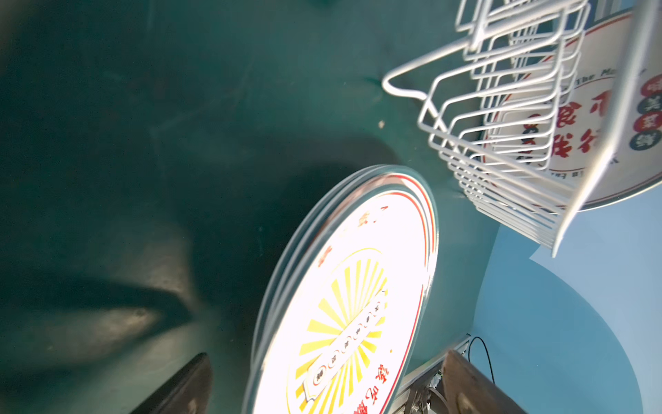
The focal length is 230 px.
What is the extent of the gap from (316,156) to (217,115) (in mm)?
56

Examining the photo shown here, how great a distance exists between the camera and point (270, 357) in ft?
0.319

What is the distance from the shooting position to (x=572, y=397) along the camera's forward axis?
1.765 ft

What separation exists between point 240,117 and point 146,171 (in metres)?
0.041

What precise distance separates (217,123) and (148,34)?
3.1 cm

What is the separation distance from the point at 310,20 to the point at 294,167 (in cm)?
6.6

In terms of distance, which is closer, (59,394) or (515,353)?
(59,394)

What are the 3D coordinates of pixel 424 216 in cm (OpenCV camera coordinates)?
(7.9, -0.4, 18.8)

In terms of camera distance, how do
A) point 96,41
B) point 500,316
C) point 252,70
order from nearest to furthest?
1. point 96,41
2. point 252,70
3. point 500,316

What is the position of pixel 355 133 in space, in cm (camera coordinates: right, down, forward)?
(1.8, -5.4, 15.1)

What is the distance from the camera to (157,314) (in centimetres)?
9.9

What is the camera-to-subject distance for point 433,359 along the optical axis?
0.444m

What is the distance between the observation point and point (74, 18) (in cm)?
6.6

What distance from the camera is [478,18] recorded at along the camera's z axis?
10.6 centimetres

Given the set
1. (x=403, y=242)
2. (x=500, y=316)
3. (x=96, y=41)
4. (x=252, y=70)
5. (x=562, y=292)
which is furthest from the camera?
(x=500, y=316)

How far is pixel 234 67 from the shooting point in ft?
0.312

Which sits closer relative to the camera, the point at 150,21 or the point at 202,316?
the point at 150,21

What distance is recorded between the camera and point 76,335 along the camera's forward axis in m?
0.083

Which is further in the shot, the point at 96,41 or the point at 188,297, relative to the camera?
the point at 188,297

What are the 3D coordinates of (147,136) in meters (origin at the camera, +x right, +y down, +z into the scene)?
(-0.064, -0.029, 0.083)

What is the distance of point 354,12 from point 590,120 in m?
0.281

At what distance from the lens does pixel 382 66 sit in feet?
0.499
